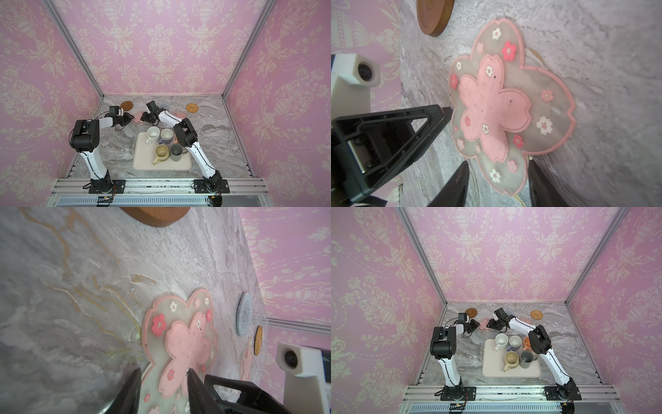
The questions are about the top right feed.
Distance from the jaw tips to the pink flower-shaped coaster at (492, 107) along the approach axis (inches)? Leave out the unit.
1.7
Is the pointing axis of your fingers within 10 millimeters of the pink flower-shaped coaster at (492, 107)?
no
